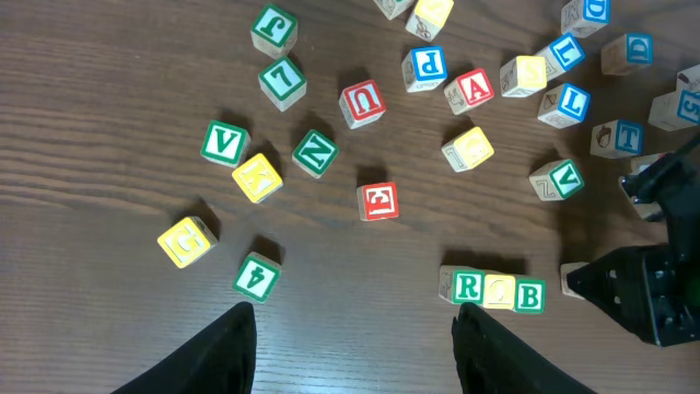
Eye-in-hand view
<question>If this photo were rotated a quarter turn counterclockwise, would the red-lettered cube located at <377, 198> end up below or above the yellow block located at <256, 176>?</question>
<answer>Above.</answer>
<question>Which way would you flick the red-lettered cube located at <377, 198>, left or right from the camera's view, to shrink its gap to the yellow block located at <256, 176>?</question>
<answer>Left.</answer>
